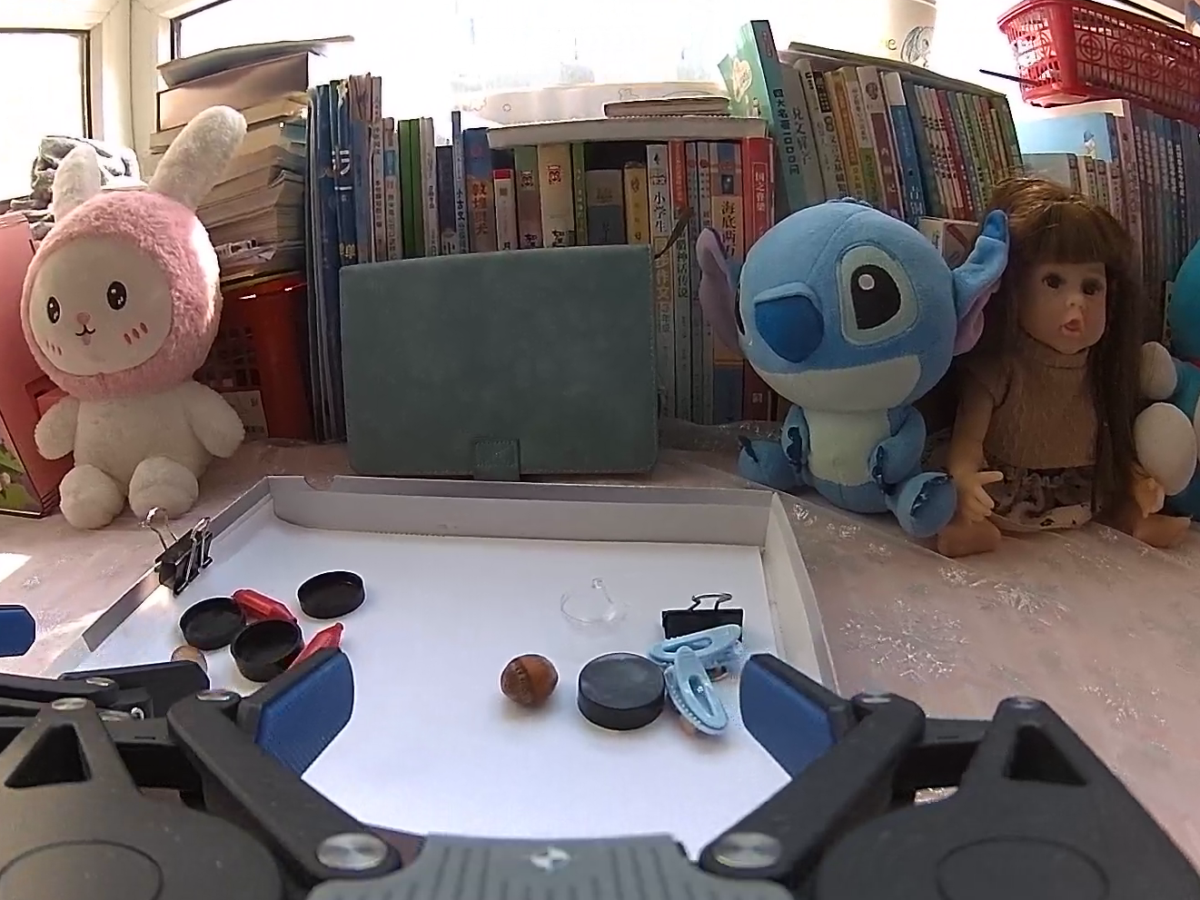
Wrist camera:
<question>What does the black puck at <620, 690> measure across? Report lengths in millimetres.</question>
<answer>roughly 33 mm</answer>
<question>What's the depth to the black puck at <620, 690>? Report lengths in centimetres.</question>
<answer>roughly 24.6 cm</answer>
